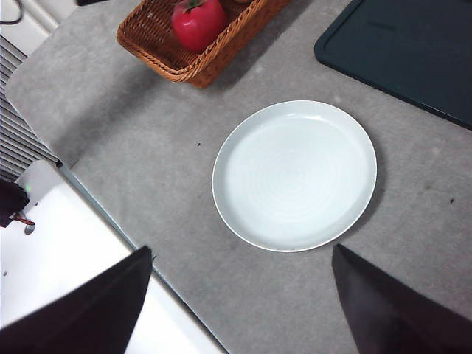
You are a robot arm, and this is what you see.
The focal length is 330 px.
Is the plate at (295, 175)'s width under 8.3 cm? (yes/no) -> no
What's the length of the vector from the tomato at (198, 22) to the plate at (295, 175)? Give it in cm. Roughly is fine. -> About 25 cm apart.
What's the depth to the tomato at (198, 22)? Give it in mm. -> Its depth is about 448 mm.
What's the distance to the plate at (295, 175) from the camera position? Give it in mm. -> 382 mm, roughly.
